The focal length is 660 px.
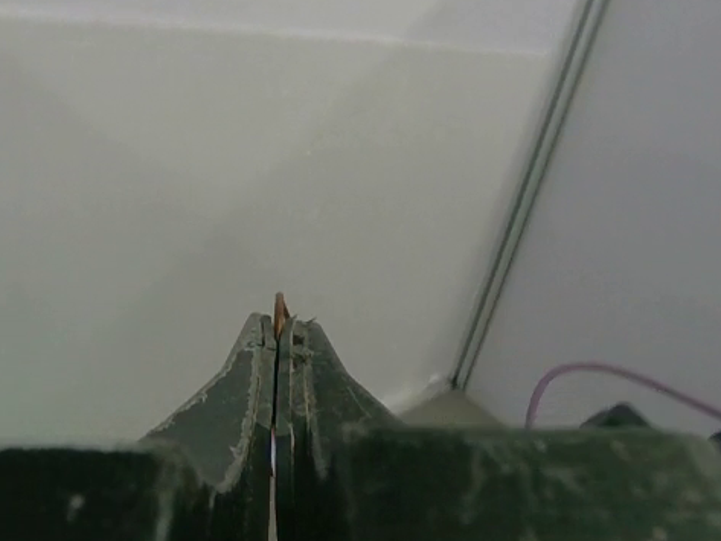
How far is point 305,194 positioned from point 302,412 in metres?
0.668

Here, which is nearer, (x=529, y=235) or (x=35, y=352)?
(x=35, y=352)

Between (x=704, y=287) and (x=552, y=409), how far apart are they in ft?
1.036

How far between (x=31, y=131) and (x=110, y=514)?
54.3cm

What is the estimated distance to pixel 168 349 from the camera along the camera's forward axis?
2.337 ft

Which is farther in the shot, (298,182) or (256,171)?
(298,182)

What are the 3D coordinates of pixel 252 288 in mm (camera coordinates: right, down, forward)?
(-127, 21, 757)

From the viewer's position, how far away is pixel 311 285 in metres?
0.829

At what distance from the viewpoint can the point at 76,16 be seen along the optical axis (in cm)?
48.0

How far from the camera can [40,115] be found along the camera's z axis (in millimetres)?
496

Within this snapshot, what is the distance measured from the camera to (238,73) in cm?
60.7

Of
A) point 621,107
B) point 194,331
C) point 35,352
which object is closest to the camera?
point 35,352

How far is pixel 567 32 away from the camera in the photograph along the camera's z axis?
956 mm

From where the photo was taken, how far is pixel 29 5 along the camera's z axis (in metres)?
0.452

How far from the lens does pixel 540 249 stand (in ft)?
3.532

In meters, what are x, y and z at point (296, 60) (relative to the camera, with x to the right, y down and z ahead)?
(-0.065, -0.210, 0.647)

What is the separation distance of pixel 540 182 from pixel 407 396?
41.5cm

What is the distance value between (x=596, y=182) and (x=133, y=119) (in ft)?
2.281

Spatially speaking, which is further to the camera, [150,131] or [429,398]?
[429,398]

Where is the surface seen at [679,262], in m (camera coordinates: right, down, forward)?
(0.428, -0.011, 0.933)

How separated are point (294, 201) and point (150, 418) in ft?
0.978

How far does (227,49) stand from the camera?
586 mm

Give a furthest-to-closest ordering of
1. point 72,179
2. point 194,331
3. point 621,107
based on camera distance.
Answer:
point 621,107 → point 194,331 → point 72,179
